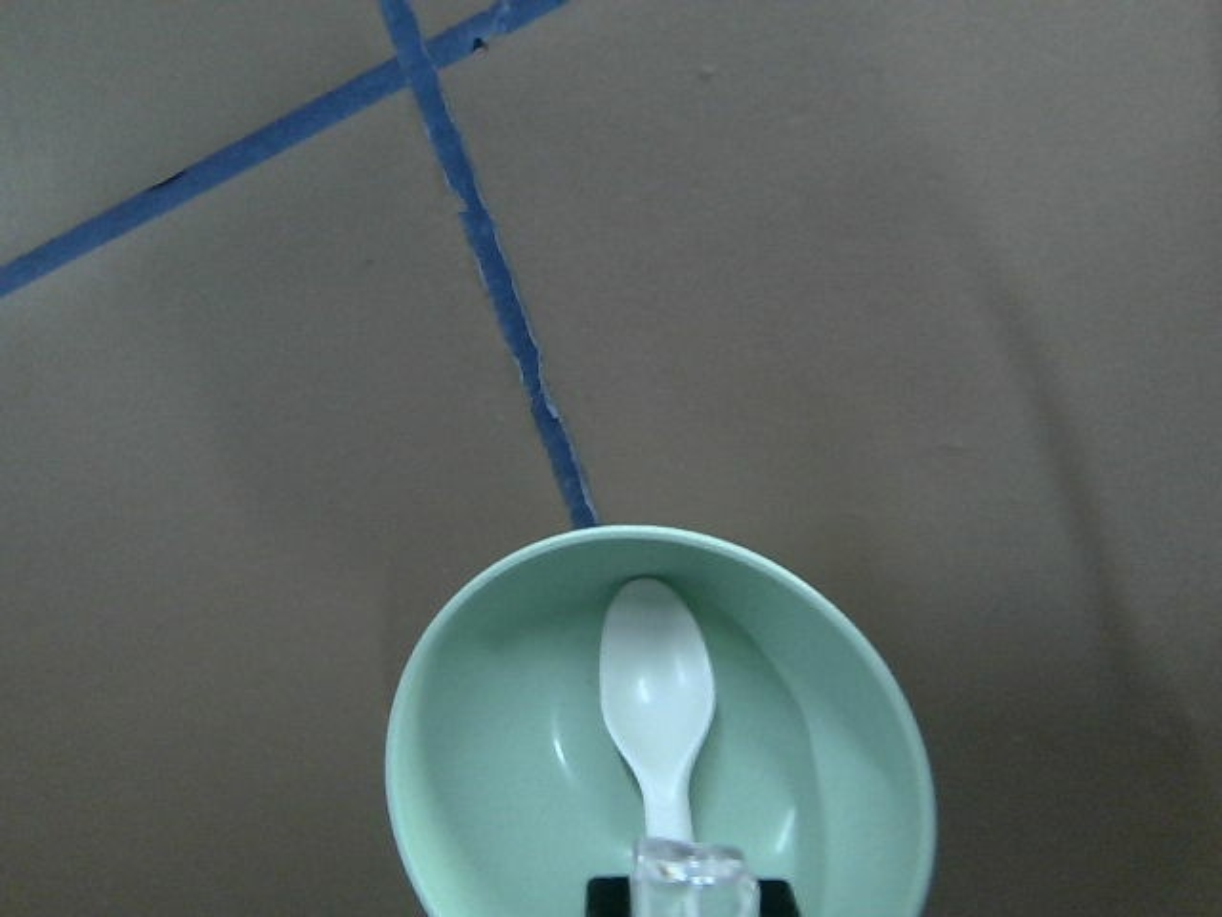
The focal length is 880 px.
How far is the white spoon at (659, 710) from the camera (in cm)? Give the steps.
Actual size ≈ 3.1 cm
Edges: (602, 710), (713, 710)
Size in pixels = 713 − 602 = 111 px
Distance from the camera = focal length × actual size / size in pixels = 880 × 3.1 / 111 = 24.6 cm
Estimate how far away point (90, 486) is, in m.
0.31
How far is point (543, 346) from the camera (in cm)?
27.0
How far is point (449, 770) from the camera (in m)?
0.25
